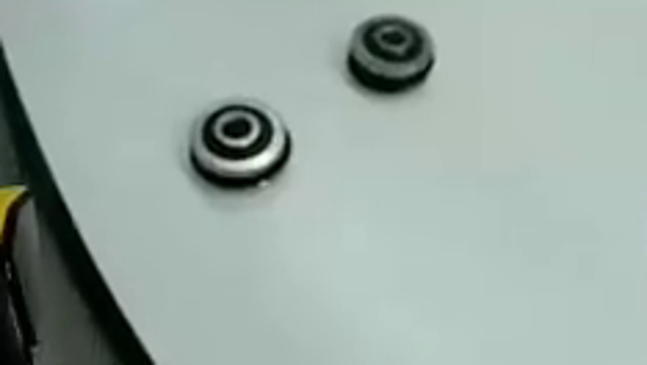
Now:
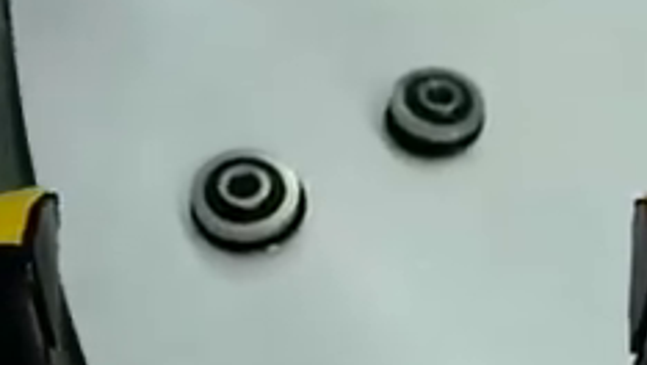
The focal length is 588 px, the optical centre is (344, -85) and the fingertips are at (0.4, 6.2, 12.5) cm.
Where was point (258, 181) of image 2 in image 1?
[249, 124]
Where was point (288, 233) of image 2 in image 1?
[277, 168]
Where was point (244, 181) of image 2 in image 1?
[236, 124]
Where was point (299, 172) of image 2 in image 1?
[283, 115]
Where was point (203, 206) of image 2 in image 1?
[201, 148]
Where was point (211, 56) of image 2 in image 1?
[182, 22]
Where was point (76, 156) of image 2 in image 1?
[72, 116]
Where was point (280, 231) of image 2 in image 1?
[270, 166]
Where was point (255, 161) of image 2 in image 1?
[245, 108]
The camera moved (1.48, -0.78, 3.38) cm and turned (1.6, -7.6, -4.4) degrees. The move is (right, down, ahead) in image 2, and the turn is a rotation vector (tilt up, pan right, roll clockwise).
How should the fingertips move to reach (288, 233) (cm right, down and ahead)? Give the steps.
In image 1: (277, 168)
Lens distortion: too large to triangulate
Depth ≈ 19.1 cm
Right of the camera ≈ -2.0 cm
Down from the camera ≈ 11.6 cm
From the fingertips = (right, down, depth) − fingertips = (-2.0, 11.6, 19.1) − (0.4, 6.2, 12.5) = (-2.4, 5.4, 6.6) cm
Would closing now pinch that exact spot? no
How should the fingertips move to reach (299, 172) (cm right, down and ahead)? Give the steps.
In image 1: (283, 115)
Lens distortion: too large to triangulate
Depth ≈ 22.9 cm
Right of the camera ≈ -1.9 cm
Down from the camera ≈ 10.8 cm
From the fingertips = (right, down, depth) − fingertips = (-1.9, 10.8, 22.9) − (0.4, 6.2, 12.5) = (-2.3, 4.6, 10.4) cm
Would closing now pinch that exact spot? no
